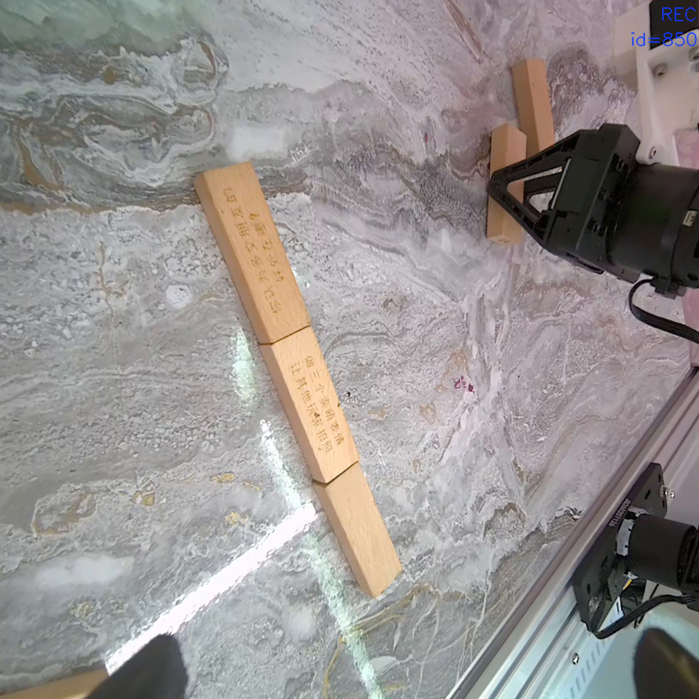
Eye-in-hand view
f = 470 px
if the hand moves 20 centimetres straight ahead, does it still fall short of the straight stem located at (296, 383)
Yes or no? No.
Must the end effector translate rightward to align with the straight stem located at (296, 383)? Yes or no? No.
